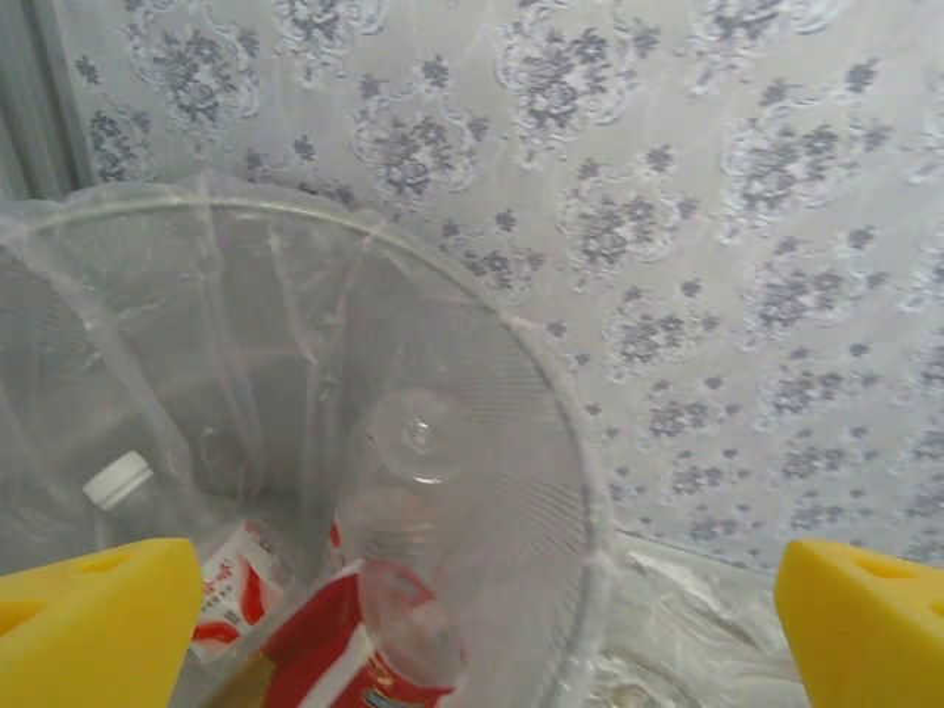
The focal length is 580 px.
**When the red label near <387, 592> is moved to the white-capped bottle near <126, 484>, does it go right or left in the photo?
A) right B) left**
B)

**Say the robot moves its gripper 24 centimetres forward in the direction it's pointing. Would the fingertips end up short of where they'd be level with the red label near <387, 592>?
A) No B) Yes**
A)

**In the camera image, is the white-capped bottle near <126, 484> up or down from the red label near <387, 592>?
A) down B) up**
B)

